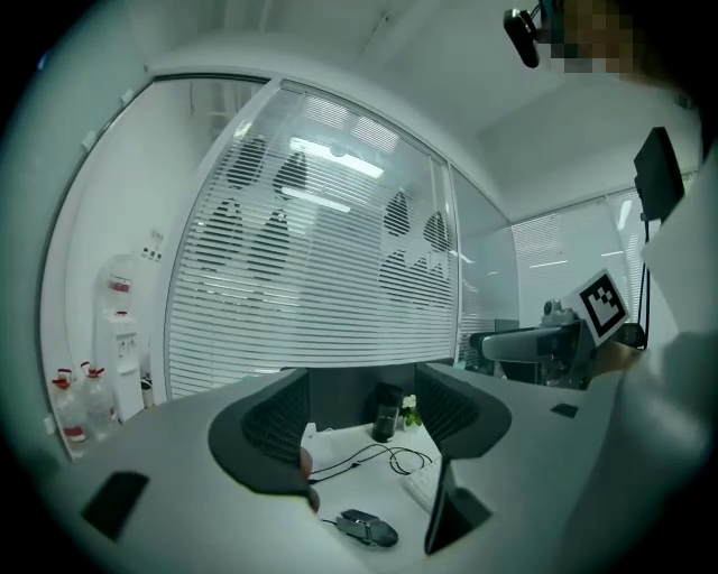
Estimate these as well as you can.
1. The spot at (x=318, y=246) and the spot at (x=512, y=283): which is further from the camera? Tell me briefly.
The spot at (x=512, y=283), I'd say.
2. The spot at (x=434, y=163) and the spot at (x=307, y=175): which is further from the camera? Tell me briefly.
The spot at (x=434, y=163), I'd say.
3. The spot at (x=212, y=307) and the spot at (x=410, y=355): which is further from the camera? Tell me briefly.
The spot at (x=410, y=355), I'd say.
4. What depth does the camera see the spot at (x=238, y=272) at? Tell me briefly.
About 47.1 centimeters from the camera.
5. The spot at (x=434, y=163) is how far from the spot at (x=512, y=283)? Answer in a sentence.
My estimate is 135.2 centimeters.
